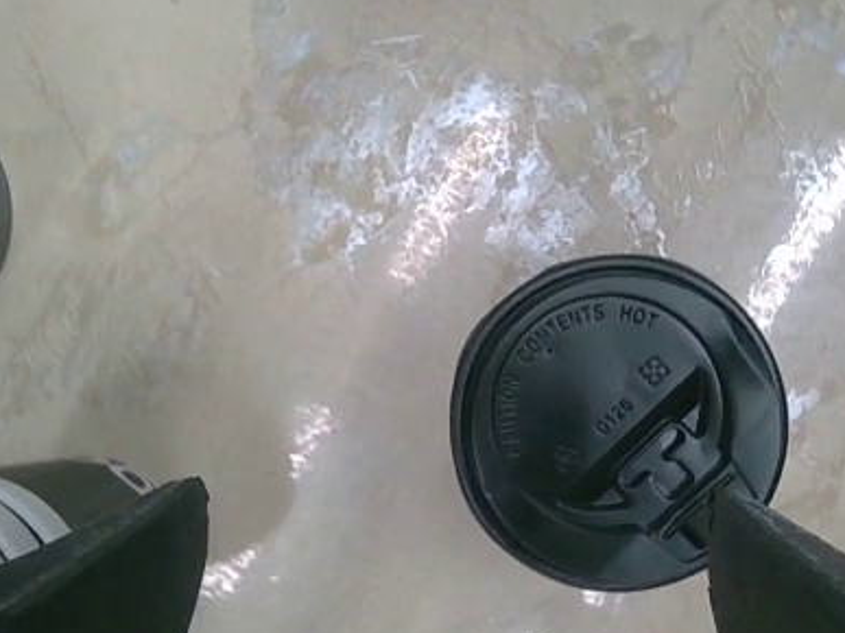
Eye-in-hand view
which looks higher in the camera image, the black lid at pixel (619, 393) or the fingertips The black lid at pixel (619, 393)
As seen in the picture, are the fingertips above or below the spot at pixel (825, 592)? Above
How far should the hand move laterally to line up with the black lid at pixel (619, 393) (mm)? Right 39mm
